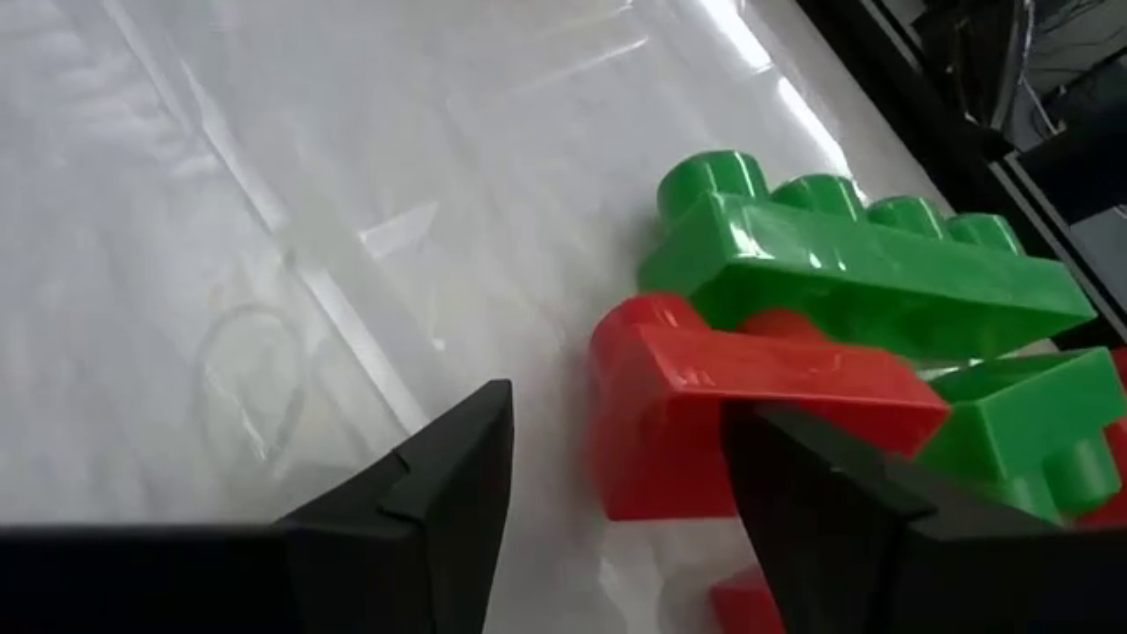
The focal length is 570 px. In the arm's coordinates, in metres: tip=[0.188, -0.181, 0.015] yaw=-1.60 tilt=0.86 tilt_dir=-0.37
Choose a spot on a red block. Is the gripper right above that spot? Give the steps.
Red block: pixel (687, 449)
Spot straight below the gripper: (617, 412)
Error right in the image ≈ 0.010 m
Error up in the image ≈ -0.008 m
Image right, in the arm's axes = (cos(yaw), sin(yaw)) = (cos(-1.60), sin(-1.60)) = (-0.029, -1.000)
Image up, in the arm's axes = (-sin(yaw), cos(yaw)) = (1.000, -0.029)
Move = error right * image right + error up * image up = 0.010 * (-0.029, -1.000) + (-0.008) * (1.000, -0.029) = (-0.008, -0.010) m
New position = tip + move = (0.188, -0.181) + (-0.008, -0.010) = (0.180, -0.191) m
Distance to move = sqrt((-0.008)^2 + (-0.010)^2) = 0.013 m
Lined up (within 0.02 m)? 0.013 < 0.02, so yes
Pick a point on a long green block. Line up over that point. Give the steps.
Long green block: pixel (865, 256)
Spot straight below the gripper: (617, 412)
Error right in the image ≈ 0.061 m
Error up in the image ≈ 0.041 m
Image right, in the arm's axes = (cos(yaw), sin(yaw)) = (cos(-1.60), sin(-1.60)) = (-0.029, -1.000)
Image up, in the arm's axes = (-sin(yaw), cos(yaw)) = (1.000, -0.029)
Move = error right * image right + error up * image up = 0.061 * (-0.029, -1.000) + 0.041 * (1.000, -0.029) = (0.039, -0.062) m
New position = tip + move = (0.188, -0.181) + (0.039, -0.062) = (0.227, -0.243) m
Distance to move = sqrt(0.039^2 + (-0.062)^2) = 0.073 m
Lined up before the move (within 0.02 m)? 0.073 >= 0.02, so no
